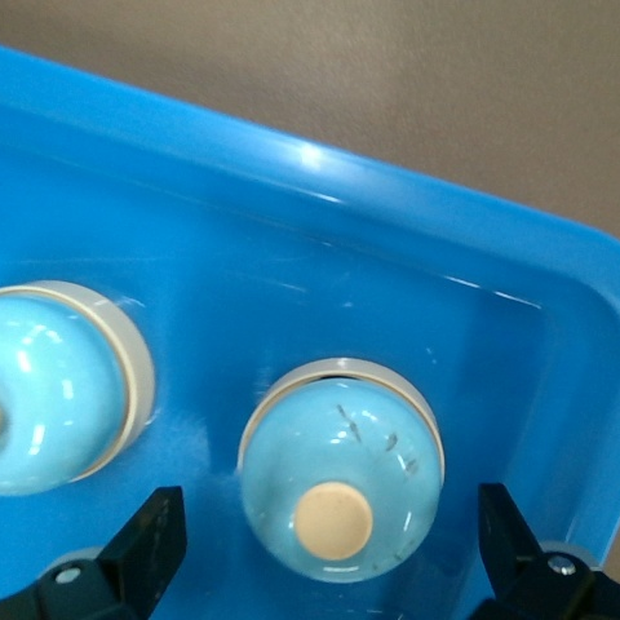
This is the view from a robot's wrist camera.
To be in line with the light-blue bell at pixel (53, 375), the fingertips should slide 3 inches to the left.
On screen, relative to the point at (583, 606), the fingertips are higher.
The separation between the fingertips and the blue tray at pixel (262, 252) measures 3 inches.
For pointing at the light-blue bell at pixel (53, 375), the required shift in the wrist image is up.
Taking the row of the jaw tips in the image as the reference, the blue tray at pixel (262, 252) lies above it.
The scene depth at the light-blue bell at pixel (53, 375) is 5 inches.
